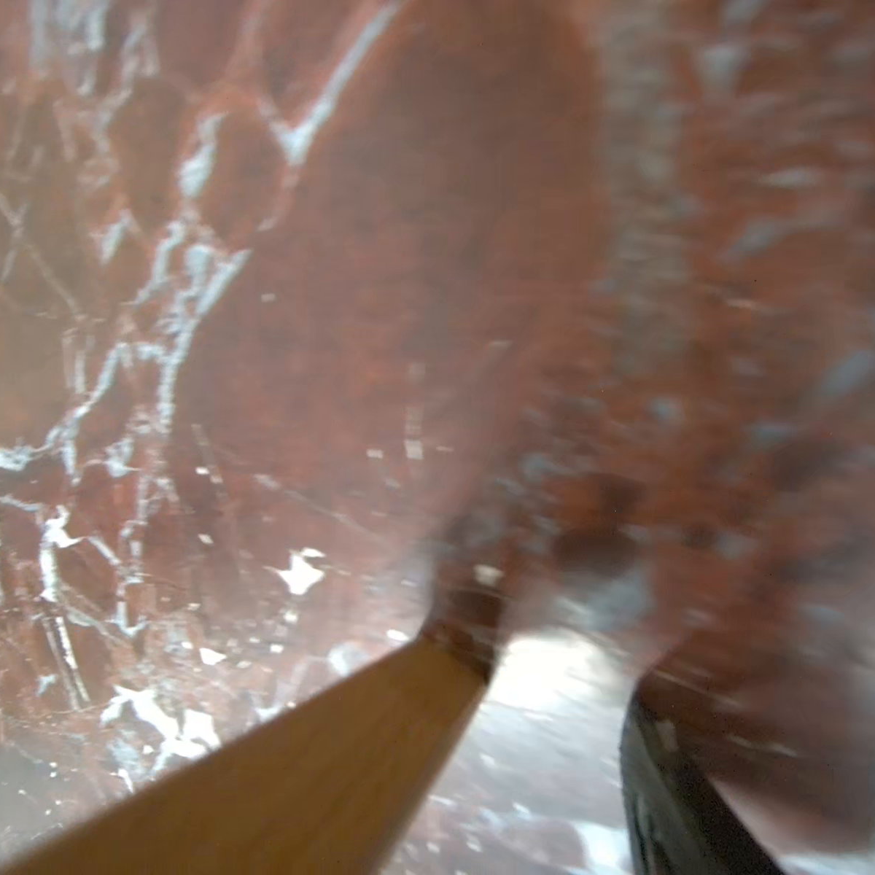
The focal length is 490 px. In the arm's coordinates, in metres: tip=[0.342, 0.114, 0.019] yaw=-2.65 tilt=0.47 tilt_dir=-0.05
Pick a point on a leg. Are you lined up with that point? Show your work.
Leg: pixel (286, 765)
Going straight down, the gripper lands at: (481, 721)
Gap right in the image ≈ -0.014 m
Gap up in the image ≈ 0.016 m, ignoring height (the point only appears below the landing spot because of the viewpoint)
Image right, in the arm's axes = (cos(yaw), sin(yaw)) = (cos(-2.65), sin(-2.65)) = (-0.882, -0.472)
Image up, in the arm's axes = (-sin(yaw), cos(yaw)) = (0.472, -0.882)
Move = gap right × image right + gap up × image up = -0.014 × (-0.882, -0.472) + 0.016 × (0.472, -0.882) = (0.020, -0.008) m
Goal = tip + move = (0.342, 0.114) + (0.020, -0.008) = (0.362, 0.106) m
Distance to move = √(0.020² + (-0.008)²) = 0.022 m
Lined up (within 0.02 m)? 0.022 ≥ 0.02, so no
